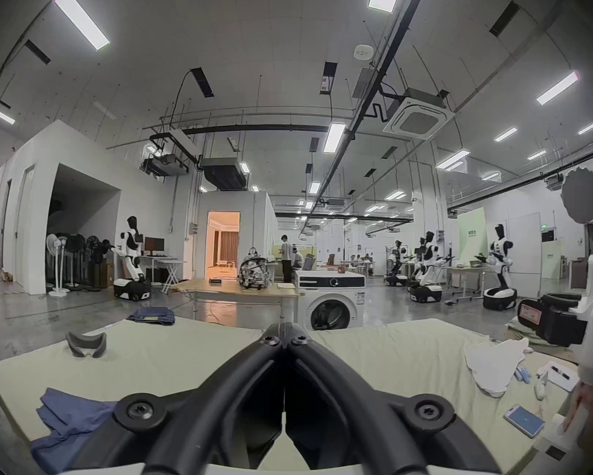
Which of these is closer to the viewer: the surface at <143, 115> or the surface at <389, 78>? surface at <389, 78>
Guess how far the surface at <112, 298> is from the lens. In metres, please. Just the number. 2.64
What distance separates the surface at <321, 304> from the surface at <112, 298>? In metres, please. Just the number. 3.64
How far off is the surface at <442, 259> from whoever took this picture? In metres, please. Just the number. 3.95
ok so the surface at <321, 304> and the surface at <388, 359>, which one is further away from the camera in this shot surface at <321, 304>
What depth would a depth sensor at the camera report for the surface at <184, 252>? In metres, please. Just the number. 5.63
